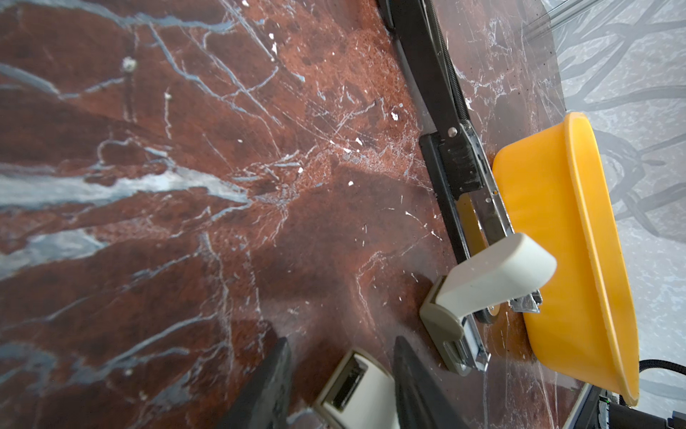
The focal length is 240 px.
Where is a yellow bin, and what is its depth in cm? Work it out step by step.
Position in the image: (582, 331)
Opposite edges: (540, 132), (594, 384)
Size in pixels = √((594 − 540)² + (384 − 132)²) = 258 px
Real size ≈ 21.5 cm
Distance from the camera = focal length × real size ÷ size in pixels = 240 × 21.5 ÷ 258 = 20.0 cm
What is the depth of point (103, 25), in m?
0.079
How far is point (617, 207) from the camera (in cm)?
54.8
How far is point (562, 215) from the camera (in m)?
0.198
